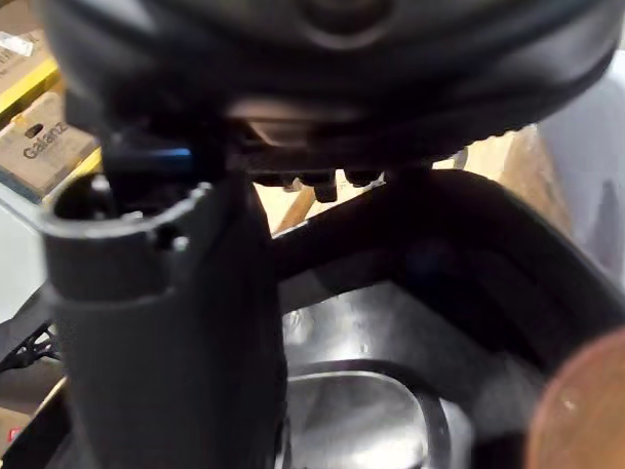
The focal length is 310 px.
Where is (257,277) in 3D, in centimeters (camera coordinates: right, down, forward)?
(-1.2, 0.9, 6.6)

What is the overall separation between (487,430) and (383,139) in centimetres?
9.3

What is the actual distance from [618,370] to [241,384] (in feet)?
0.296

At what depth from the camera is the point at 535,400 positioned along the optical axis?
0.084 meters

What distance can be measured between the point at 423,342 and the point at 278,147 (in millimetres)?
88

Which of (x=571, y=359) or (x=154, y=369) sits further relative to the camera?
(x=571, y=359)

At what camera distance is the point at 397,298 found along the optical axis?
118mm

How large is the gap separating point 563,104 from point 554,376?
70 millimetres

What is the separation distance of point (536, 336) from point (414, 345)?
0.125 feet

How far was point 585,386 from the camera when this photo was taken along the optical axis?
7.6 cm

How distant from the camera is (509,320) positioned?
94 millimetres

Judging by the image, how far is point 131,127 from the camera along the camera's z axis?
0.053 metres

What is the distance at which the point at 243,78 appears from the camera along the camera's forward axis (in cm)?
4.8

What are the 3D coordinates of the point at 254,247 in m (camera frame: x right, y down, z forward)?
(-0.012, 0.003, 0.065)

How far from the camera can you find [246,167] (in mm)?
65

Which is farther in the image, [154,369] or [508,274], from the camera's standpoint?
[508,274]

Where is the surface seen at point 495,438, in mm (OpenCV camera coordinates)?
(55, 61, 91)

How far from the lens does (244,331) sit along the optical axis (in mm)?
61

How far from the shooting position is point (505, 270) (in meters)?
0.096

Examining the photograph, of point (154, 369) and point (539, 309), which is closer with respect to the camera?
point (154, 369)

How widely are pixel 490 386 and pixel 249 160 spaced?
3.86 inches
